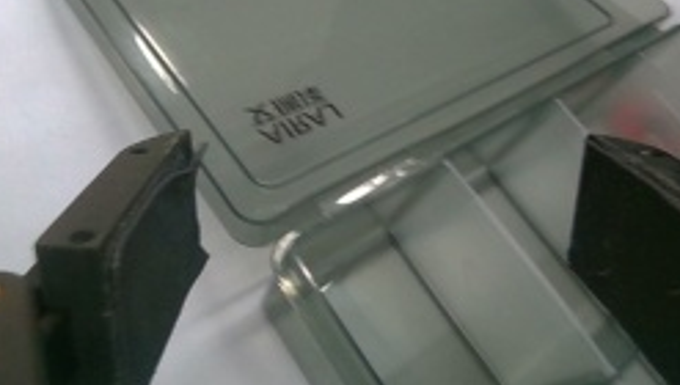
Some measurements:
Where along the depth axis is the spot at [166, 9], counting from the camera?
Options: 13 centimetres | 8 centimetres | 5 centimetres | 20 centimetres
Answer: 20 centimetres
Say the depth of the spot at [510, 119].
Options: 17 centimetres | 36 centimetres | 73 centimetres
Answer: 17 centimetres
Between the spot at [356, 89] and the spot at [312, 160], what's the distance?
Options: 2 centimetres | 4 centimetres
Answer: 4 centimetres
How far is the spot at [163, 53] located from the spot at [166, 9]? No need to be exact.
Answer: 2 centimetres
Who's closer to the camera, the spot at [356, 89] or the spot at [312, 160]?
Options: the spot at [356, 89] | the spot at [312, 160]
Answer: the spot at [312, 160]
